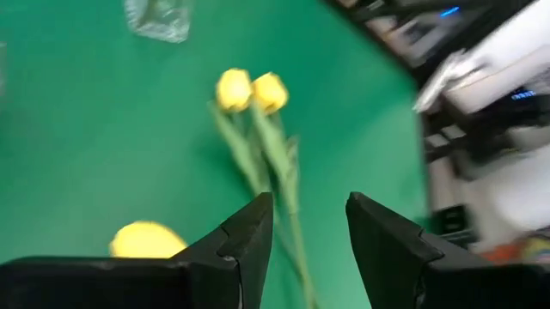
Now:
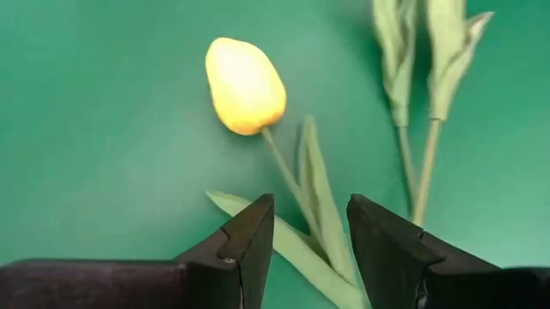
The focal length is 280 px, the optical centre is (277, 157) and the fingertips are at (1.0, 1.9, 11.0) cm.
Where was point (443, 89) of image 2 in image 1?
[289, 189]
